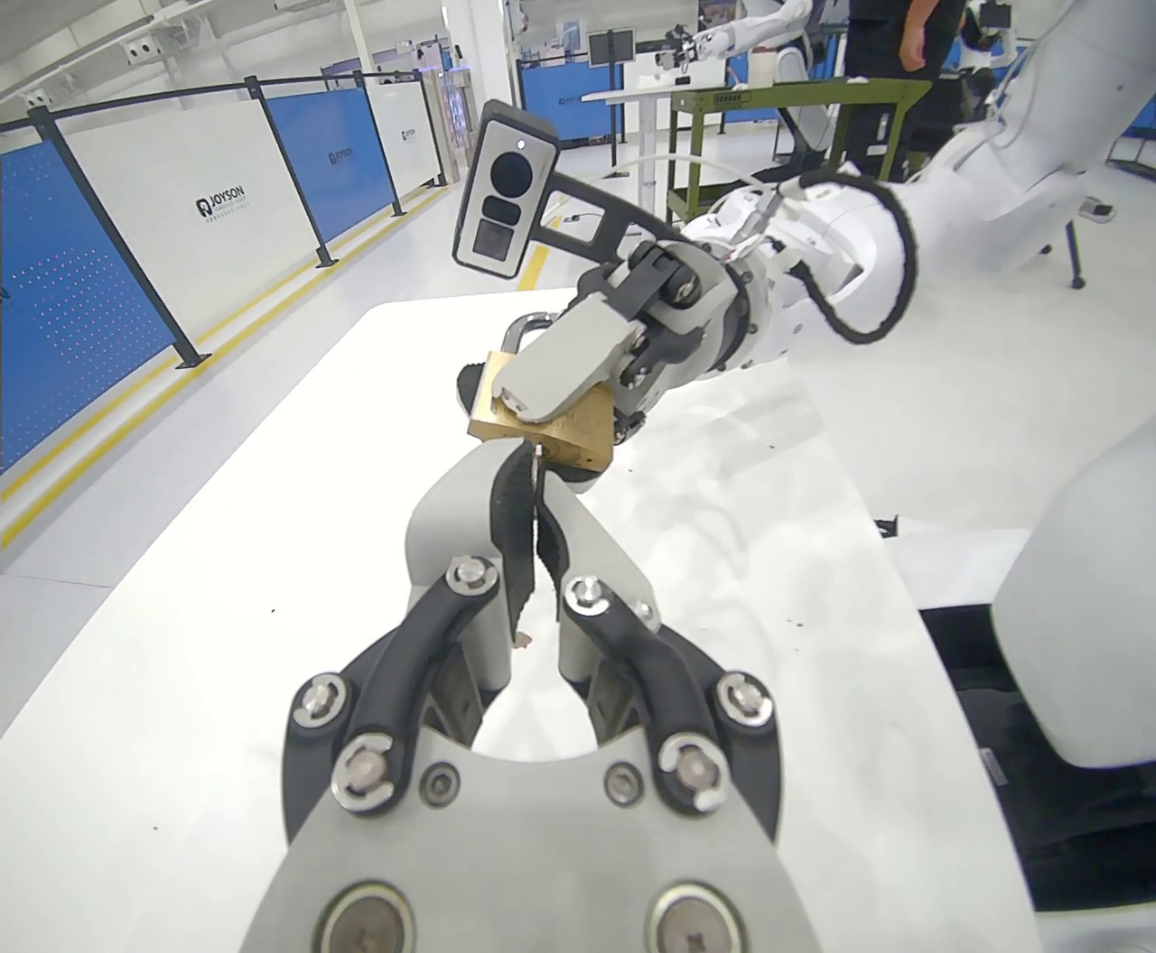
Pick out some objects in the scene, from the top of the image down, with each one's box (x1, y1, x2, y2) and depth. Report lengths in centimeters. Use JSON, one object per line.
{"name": "monitor", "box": [587, 30, 636, 68], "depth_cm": 354.4}
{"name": "blue partition panel", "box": [519, 62, 611, 141], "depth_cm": 444.6}
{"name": "green metal workbench", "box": [667, 78, 931, 223], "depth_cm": 142.0}
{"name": "white partition panel", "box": [368, 82, 441, 198], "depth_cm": 391.6}
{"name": "blue partition panel", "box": [268, 88, 396, 241], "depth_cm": 311.9}
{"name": "white partition panel", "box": [67, 101, 317, 337], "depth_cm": 220.7}

